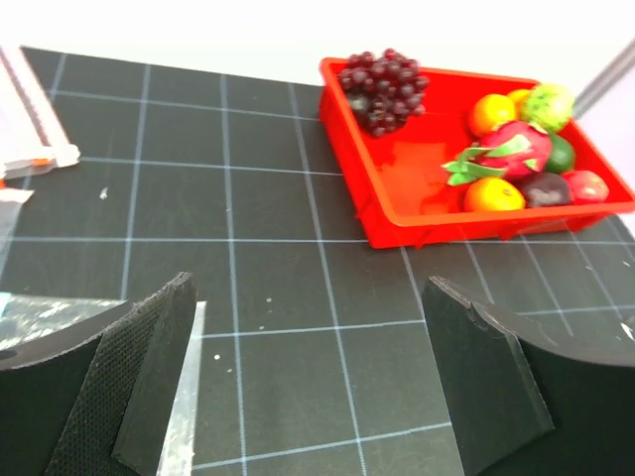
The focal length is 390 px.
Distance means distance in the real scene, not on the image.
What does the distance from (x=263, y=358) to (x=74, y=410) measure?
0.307 meters

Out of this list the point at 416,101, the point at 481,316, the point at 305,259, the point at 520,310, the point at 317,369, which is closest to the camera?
the point at 481,316

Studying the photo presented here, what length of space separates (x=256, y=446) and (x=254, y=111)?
0.428m

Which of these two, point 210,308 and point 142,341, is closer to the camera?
point 142,341

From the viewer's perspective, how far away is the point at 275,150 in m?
0.526

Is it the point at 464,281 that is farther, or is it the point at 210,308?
the point at 464,281

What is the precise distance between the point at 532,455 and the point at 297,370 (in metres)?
0.312

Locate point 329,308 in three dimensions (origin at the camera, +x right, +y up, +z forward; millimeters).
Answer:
(12, -74, 418)

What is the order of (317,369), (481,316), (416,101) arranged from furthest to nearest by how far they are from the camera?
(416,101), (317,369), (481,316)

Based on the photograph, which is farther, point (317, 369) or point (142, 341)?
point (317, 369)

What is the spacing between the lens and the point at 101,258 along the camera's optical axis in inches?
14.92

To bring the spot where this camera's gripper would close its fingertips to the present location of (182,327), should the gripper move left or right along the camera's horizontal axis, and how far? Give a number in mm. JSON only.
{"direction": "left", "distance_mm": 43}

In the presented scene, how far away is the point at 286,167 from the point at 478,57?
41.8 centimetres

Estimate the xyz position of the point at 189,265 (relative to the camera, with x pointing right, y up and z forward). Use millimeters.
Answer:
(-133, -26, 401)

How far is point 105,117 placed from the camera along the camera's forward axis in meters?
0.476

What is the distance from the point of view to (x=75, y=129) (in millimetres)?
453

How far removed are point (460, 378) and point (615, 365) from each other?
6.1 cm

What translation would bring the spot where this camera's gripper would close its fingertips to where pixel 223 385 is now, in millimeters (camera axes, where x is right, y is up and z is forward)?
(-81, -112, 198)

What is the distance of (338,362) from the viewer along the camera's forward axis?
389 millimetres

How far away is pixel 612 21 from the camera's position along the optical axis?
658 mm

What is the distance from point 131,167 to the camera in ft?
1.464

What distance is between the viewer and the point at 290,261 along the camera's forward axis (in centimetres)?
43.7

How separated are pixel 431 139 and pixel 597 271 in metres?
0.319

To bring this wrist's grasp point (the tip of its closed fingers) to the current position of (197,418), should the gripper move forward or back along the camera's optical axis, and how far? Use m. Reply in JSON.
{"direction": "forward", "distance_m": 0.178}

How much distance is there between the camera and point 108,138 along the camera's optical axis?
0.460 m

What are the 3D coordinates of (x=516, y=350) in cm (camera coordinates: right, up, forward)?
(4.2, -2.4, 8.3)

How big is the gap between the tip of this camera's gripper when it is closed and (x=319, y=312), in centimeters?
27.0
